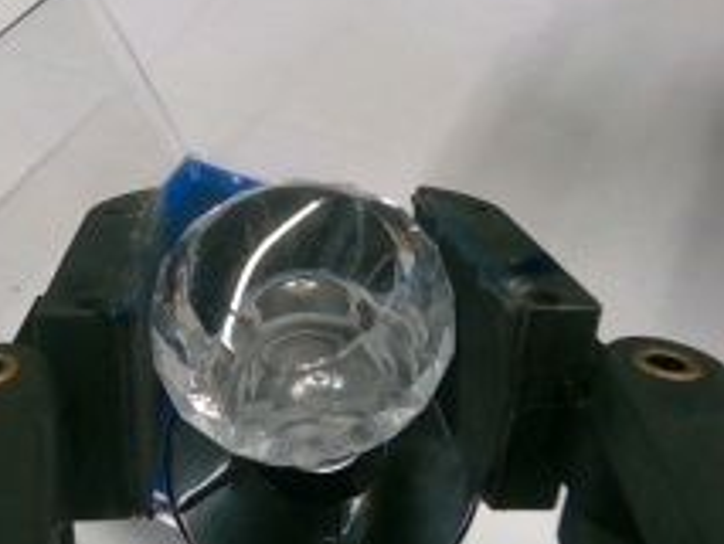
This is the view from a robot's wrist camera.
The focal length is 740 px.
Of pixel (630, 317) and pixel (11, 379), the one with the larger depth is pixel (630, 317).
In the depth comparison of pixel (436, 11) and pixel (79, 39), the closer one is pixel (79, 39).
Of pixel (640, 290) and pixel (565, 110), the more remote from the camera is pixel (565, 110).
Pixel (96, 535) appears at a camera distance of 21.6 centimeters.
